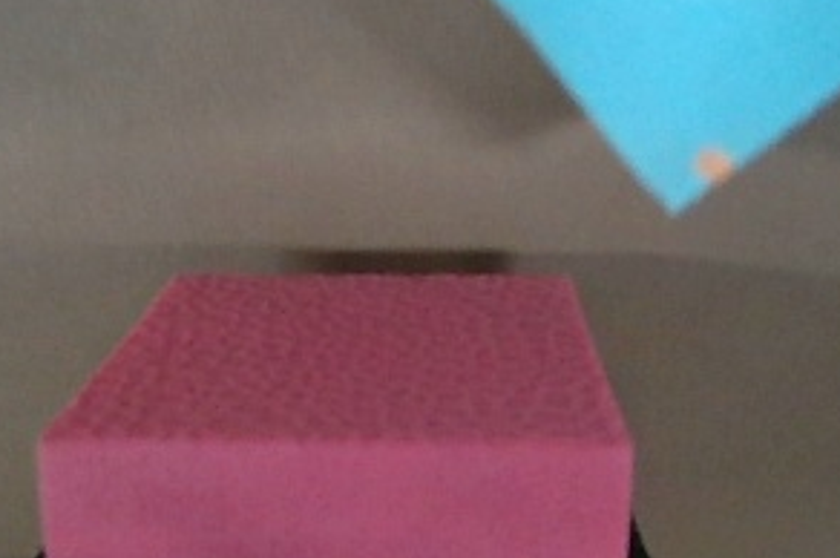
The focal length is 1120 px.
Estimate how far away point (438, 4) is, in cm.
17.8
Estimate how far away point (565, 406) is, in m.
0.117
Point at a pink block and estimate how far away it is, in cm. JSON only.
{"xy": [338, 496], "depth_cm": 10.7}
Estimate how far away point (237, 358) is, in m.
0.130
